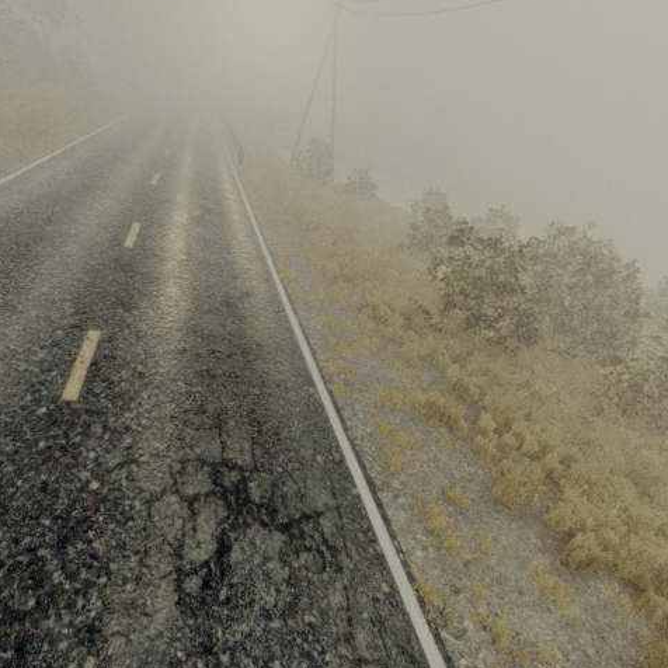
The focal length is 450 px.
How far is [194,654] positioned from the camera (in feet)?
11.9

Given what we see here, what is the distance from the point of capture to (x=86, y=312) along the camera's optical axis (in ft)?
24.3

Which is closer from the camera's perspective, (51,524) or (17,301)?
(51,524)

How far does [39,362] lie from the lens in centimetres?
600

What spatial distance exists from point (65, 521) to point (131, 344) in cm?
326

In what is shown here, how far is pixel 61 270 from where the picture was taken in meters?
8.46

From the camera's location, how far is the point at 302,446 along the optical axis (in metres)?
6.22

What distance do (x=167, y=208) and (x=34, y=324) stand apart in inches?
334

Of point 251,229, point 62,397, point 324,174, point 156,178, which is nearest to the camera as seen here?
point 62,397

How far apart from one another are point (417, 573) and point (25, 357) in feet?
18.5

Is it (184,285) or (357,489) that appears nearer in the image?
(357,489)

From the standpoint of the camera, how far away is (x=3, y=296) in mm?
7128

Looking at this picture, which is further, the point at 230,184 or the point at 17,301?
the point at 230,184

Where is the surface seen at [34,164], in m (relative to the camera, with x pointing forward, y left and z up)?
(14.53, 9.85, 5.58)

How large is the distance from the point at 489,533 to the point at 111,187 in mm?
14563

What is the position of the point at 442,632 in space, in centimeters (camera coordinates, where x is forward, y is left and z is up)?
(465, -109, -298)

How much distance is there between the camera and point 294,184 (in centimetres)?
2437

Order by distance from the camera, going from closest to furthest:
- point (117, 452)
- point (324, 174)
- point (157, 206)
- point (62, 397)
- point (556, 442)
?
point (117, 452) → point (62, 397) → point (556, 442) → point (157, 206) → point (324, 174)

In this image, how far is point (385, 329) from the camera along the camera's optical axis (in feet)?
36.4

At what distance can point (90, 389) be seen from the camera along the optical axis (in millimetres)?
5843
